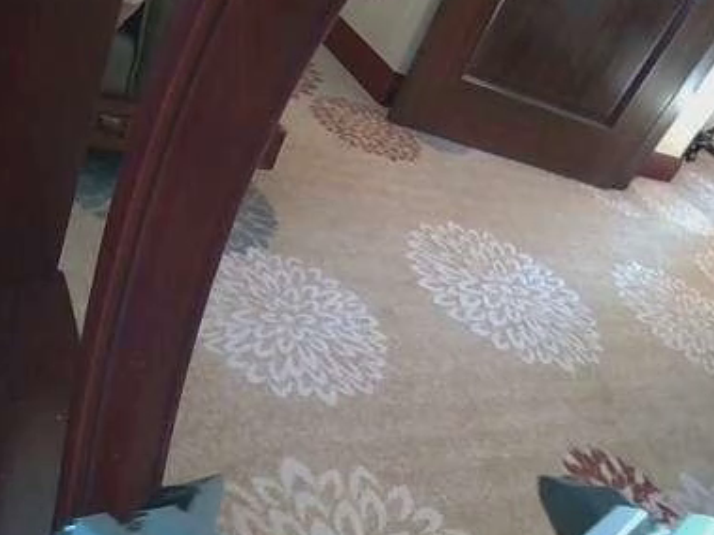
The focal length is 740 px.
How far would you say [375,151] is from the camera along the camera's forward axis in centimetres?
175.1

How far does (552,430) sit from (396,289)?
14.06 inches

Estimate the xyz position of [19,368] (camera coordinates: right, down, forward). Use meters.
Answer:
(-0.346, 0.104, 0.745)

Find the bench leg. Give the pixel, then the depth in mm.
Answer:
(198,187), 395 mm

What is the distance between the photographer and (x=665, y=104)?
2.169 m

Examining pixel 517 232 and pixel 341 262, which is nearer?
pixel 341 262

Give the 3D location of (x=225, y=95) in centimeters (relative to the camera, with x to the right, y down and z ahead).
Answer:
(-6.5, -8.4, 36.8)

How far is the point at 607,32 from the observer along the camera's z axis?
6.465 feet

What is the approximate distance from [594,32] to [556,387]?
3.623ft

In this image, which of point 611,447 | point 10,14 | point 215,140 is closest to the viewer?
point 215,140

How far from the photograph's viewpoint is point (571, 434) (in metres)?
1.169

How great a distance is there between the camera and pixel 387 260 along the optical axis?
53.91 inches

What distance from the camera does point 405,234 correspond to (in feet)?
4.864

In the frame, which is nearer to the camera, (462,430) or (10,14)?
(10,14)

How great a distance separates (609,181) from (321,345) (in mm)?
1492

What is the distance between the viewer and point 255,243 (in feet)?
4.034

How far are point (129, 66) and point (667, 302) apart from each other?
1.336m

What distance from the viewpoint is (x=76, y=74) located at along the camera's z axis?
72.3 cm
